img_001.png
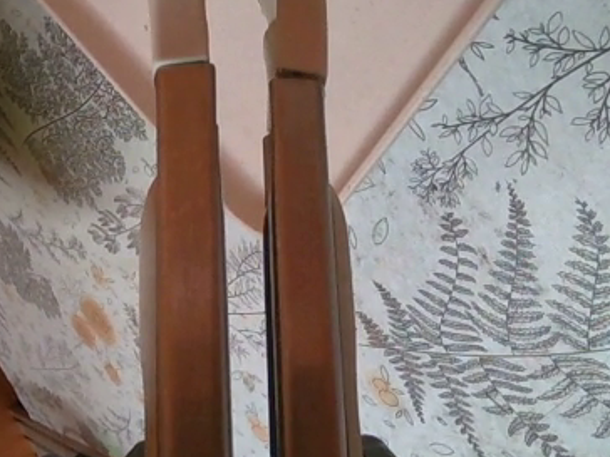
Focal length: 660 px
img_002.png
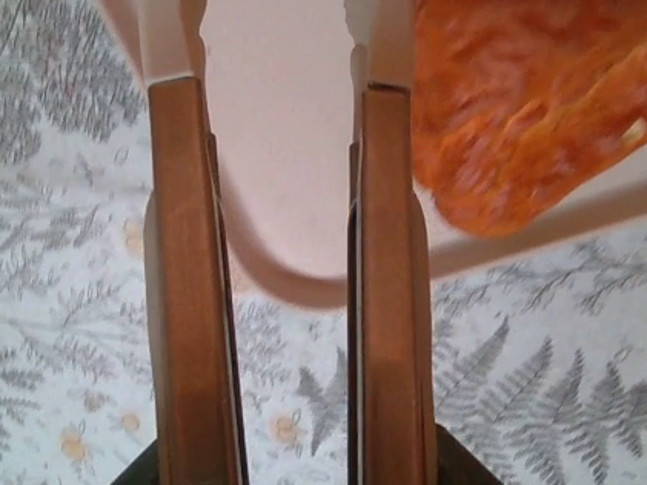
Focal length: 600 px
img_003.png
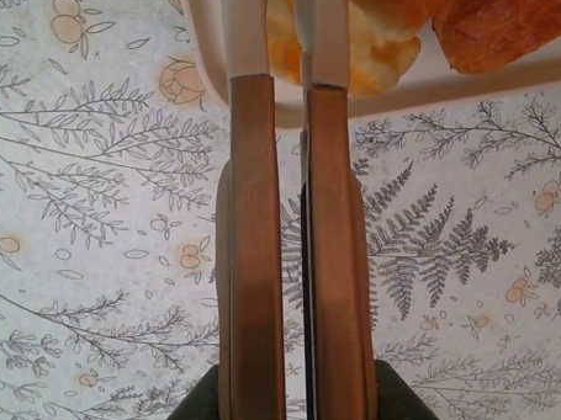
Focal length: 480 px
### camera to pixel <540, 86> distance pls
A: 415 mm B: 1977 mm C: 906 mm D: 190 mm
D

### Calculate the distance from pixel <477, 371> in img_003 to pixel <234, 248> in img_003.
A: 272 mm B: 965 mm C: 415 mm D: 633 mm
A

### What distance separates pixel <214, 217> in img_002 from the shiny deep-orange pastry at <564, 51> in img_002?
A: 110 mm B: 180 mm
A

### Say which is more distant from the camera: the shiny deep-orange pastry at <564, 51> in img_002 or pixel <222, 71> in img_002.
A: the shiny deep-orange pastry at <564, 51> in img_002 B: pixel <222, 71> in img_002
B

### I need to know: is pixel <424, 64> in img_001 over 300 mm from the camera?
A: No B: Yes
A

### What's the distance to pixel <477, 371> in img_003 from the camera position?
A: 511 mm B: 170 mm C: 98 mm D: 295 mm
D

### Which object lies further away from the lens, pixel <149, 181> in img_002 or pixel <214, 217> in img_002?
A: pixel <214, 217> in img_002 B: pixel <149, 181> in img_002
B

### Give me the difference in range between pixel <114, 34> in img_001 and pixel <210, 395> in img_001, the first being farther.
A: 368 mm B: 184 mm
B

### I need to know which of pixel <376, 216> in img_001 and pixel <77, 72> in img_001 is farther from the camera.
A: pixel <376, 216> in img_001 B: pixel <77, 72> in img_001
B

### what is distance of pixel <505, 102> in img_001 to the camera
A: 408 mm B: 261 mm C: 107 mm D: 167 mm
D

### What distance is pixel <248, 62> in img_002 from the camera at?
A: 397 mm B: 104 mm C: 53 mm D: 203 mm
D

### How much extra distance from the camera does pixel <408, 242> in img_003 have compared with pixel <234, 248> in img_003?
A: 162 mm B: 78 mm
A

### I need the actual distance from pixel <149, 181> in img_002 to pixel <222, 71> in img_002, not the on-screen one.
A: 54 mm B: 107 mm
A

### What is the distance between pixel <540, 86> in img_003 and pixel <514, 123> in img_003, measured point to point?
26 mm

